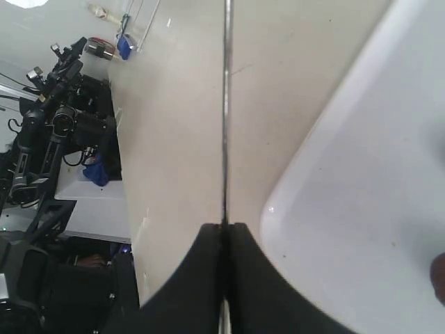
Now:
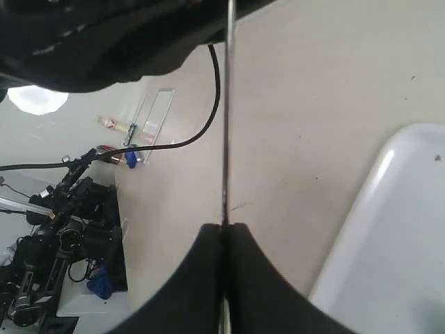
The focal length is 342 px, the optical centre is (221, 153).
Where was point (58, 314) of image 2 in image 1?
[55, 197]
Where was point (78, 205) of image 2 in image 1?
[69, 89]
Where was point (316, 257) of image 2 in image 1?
[318, 103]
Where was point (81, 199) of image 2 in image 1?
[71, 84]
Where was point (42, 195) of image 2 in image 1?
[30, 76]
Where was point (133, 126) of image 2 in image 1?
[127, 17]
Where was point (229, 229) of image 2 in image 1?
on the gripper
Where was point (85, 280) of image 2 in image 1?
[80, 165]
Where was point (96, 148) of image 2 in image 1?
[88, 39]
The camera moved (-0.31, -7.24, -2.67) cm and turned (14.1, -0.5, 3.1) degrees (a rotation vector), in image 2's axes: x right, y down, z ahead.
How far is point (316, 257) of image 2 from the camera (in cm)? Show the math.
In image 1: (318, 103)
Lens distortion: small
With the camera's turn undone = (318, 103) rotated by (-14.1, 0.5, -3.1) degrees = (320, 182)
Shift in y = 182 − 257 = -75 px
Pixels from centre = 182 − 153 = 29 px
Depth = (focal length × move down − pixels from centre × move ahead) / shift = (342 × (-7.24) − 29 × (-2.67)) / (-75) = (-2476.08 − (-77.43)) / (-75) = -2398.65 / (-75) = 32.0 cm
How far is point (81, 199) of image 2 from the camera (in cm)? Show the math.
In image 1: (71, 84)
Lens distortion: small
With the camera's turn undone = (71, 84) rotated by (-14.1, 0.5, -3.1) degrees = (76, 177)
Shift in y = 177 − 199 = -22 px
Pixels from centre = 177 − 153 = 24 px
Depth = (focal length × move down − pixels from centre × move ahead) / shift = (342 × (-7.24) − 24 × (-2.67)) / (-22) = (-2476.08 − (-64.08)) / (-22) = -2412 / (-22) = 109.6 cm
